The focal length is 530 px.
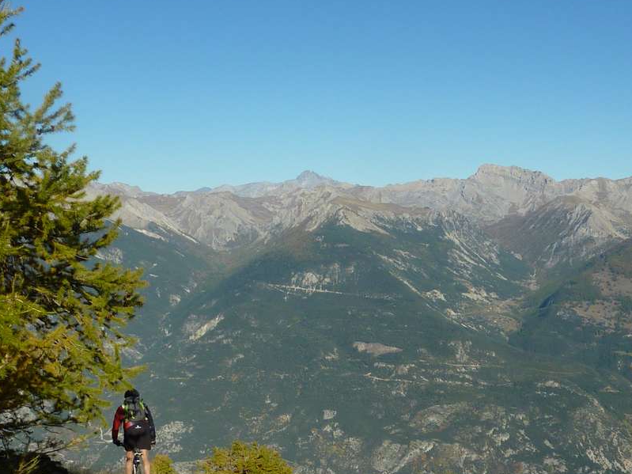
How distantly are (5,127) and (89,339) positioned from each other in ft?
19.1

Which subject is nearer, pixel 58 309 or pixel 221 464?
pixel 58 309

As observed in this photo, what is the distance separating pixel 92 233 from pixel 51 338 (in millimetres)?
5146

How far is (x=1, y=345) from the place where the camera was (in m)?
10.7

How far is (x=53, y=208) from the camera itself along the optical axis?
555 inches

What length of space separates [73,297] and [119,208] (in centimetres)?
331

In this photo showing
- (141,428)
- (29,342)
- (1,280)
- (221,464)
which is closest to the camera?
(29,342)

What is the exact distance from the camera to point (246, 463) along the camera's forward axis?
147 feet

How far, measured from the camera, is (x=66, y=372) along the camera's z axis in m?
13.3

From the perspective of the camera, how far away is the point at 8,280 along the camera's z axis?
1459 centimetres

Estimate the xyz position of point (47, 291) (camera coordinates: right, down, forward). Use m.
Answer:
(-7.13, 1.46, 14.48)

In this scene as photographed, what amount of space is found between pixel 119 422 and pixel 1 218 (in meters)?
7.02

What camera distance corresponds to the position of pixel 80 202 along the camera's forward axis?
15399mm

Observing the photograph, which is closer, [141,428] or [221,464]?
[141,428]

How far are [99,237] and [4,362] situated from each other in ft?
23.5

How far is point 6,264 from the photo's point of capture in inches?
573

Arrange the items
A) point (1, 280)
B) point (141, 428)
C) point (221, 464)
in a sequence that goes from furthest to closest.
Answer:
point (221, 464)
point (141, 428)
point (1, 280)

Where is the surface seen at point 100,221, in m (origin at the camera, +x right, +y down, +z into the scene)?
(-6.23, -0.43, 15.76)

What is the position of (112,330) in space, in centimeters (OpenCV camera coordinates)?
(-589, 272, 1569)

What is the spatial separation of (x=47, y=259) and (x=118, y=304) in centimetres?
221

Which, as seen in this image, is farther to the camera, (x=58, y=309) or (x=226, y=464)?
(x=226, y=464)

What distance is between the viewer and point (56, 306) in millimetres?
14919

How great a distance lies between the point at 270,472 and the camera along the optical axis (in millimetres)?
44348
